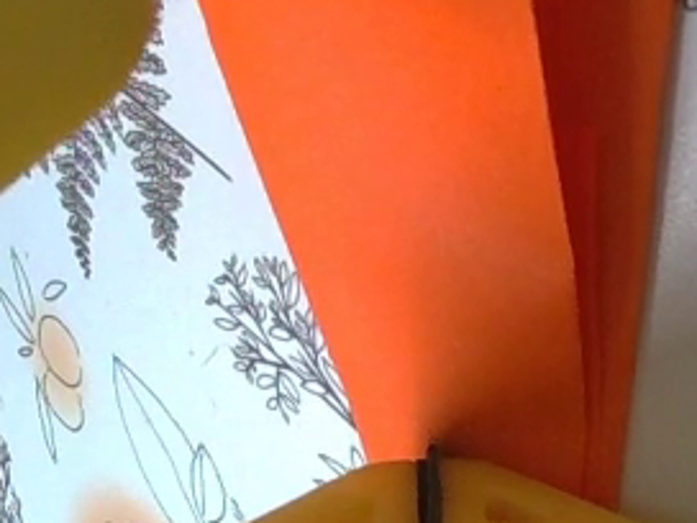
### In three-dimensional space, how far apart are the plane at pixel (411, 29) and point (6, 339) in centimetres?
Measured point to point, the plane at pixel (411, 29) and point (6, 339) are 9.9 cm apart.

### Estimate depth: point (6, 339). Measure in centimetres.
In this image, the depth of point (6, 339) is roughly 15.5 cm.

### I need to know: is point (495, 283) over 4 cm from the camera?
yes

### how far away is point (1, 232) from the camera in this shot
Measure in centimetres.
Measured from the camera, point (1, 232) is 14.5 cm away.

### Which is closer to the camera if you compare point (165, 380) and the plane at pixel (411, 29)?
Checking point (165, 380) against the plane at pixel (411, 29), the one with less depth is the plane at pixel (411, 29).

### Point (47, 467) vs point (342, 147), which is nearer the lens?
Of point (47, 467) and point (342, 147), the lower depth value goes to point (342, 147).

### What is the Euclidean distance between point (495, 283) and point (165, 380) in centimetres?
The distance of point (495, 283) from point (165, 380) is about 5.8 cm.

